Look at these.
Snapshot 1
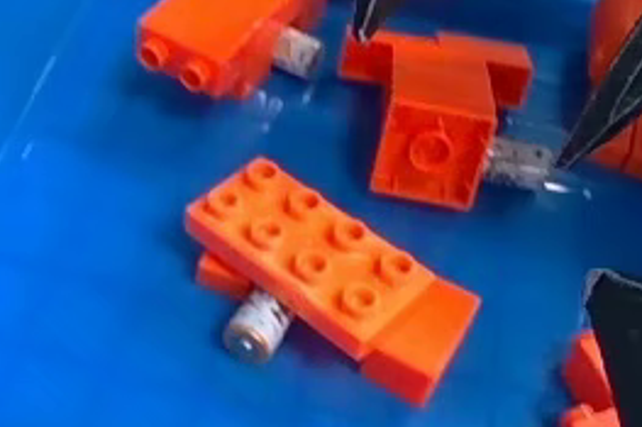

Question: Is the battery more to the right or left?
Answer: right

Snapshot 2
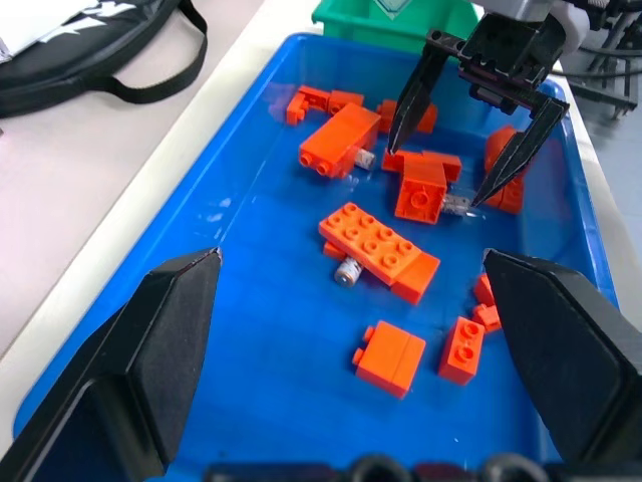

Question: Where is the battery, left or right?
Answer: right

